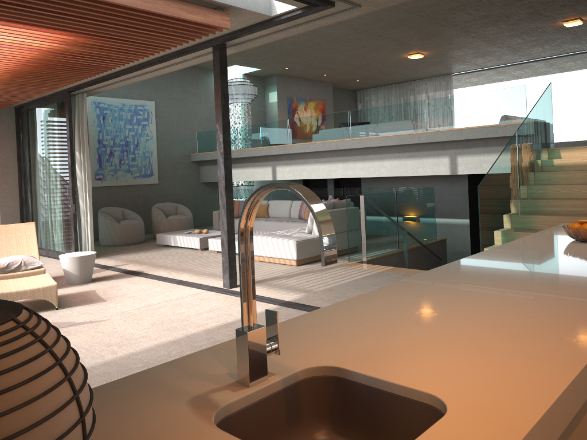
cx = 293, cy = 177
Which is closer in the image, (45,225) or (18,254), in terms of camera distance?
(18,254)

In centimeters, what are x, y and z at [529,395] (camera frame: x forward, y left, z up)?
(100, -47, -43)

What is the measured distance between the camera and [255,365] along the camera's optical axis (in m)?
1.11

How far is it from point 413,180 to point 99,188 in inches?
278

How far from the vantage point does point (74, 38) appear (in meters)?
4.99

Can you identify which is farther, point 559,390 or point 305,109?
point 305,109

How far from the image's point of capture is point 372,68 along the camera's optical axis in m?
14.8

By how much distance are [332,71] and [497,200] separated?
9.54m

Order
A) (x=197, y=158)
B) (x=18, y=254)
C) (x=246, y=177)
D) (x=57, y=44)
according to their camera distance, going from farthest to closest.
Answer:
(x=197, y=158), (x=246, y=177), (x=18, y=254), (x=57, y=44)

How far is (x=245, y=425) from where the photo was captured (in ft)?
3.45

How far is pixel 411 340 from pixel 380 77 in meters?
15.7

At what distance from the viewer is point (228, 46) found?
624 cm

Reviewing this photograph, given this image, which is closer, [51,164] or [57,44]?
[57,44]

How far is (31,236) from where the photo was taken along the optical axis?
23.8 feet

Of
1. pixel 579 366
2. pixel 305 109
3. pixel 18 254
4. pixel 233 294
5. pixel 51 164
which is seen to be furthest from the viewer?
pixel 305 109

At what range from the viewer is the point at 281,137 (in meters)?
11.4

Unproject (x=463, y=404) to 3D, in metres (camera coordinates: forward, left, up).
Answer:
(0.97, -0.33, -0.44)

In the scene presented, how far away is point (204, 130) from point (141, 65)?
6836 mm

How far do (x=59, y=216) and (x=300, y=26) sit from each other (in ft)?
19.6

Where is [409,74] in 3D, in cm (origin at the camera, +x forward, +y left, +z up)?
(1600, -367, 326)

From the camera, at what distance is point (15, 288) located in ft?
17.7

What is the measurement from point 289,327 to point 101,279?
6.25m

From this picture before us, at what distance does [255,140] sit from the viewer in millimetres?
11936
